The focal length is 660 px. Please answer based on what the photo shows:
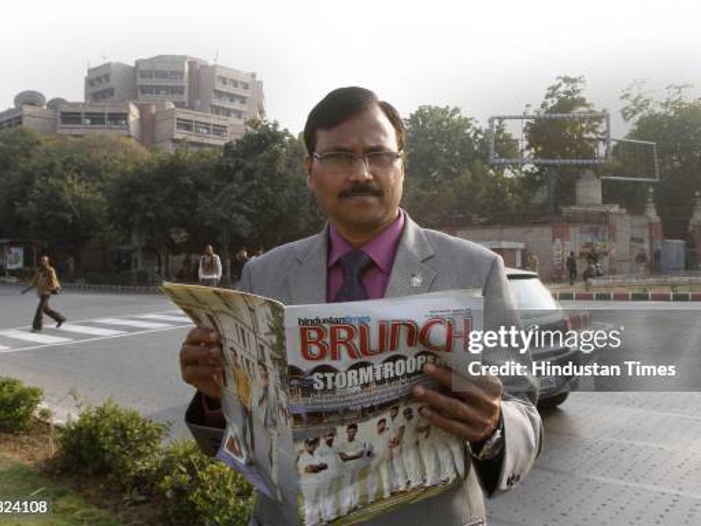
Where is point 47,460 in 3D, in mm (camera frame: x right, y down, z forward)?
(-2013, 1315, 4458)

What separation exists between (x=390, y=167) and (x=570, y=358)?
180 inches

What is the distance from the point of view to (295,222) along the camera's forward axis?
91.2 ft

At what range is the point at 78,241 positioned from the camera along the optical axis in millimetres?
35760

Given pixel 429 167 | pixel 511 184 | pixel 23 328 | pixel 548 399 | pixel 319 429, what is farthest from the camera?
pixel 429 167

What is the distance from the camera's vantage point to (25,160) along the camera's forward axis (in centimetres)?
4222

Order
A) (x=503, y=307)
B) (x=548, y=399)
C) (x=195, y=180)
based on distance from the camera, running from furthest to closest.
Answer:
(x=195, y=180) > (x=548, y=399) > (x=503, y=307)

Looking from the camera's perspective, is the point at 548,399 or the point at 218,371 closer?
the point at 218,371

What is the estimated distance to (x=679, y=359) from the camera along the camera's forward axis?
6.60m

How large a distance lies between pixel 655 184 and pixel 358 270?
42.7m

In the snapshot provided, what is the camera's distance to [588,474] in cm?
473

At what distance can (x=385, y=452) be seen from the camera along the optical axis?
130 centimetres

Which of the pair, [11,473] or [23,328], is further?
[23,328]

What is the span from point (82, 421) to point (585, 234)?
28.2 metres

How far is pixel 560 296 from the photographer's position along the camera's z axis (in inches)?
805

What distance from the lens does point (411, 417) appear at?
51.6 inches

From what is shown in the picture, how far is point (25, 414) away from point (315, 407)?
4849 mm

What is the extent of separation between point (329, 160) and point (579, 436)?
4.98 m

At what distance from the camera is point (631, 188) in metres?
40.2

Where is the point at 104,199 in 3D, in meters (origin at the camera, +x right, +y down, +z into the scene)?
(-12.80, -3.32, 34.88)

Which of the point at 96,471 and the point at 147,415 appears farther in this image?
the point at 147,415

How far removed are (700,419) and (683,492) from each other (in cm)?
209

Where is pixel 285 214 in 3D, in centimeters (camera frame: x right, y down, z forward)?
(-269, -202, 2747)
